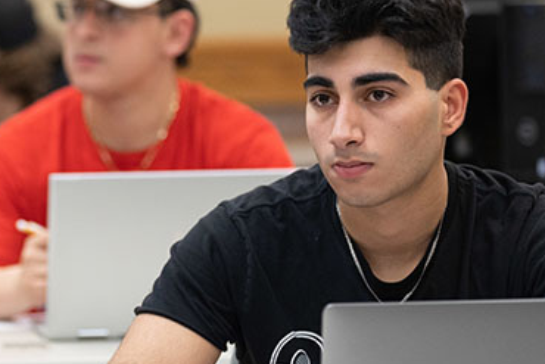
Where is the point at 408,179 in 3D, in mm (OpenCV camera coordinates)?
(160, -3, 3931)

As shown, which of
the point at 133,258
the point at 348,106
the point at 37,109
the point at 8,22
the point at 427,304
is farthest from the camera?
the point at 8,22

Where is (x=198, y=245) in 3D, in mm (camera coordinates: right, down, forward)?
(-90, 77, 4058)

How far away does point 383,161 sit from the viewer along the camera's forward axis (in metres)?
3.89

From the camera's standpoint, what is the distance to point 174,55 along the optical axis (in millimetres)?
6063

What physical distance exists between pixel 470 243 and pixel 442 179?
0.09m

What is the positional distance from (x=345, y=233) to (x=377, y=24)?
31 centimetres

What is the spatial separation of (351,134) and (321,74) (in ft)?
0.27

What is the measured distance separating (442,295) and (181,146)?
1982mm

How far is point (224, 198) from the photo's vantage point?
5.06 metres

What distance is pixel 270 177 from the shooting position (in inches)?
199

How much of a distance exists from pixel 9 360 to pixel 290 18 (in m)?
1.15

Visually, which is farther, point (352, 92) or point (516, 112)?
point (516, 112)

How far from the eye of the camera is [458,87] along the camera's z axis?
159 inches

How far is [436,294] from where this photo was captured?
399 cm

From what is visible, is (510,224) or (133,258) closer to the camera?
(510,224)

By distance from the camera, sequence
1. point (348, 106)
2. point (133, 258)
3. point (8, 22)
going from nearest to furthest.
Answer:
point (348, 106) < point (133, 258) < point (8, 22)

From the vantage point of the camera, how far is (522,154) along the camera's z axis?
6983 millimetres

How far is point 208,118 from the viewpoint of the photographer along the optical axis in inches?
235

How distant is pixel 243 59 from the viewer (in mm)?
9975

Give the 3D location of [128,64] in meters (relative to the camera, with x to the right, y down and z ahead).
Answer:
(-0.25, -0.21, 5.85)

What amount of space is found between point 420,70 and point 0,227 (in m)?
2.02
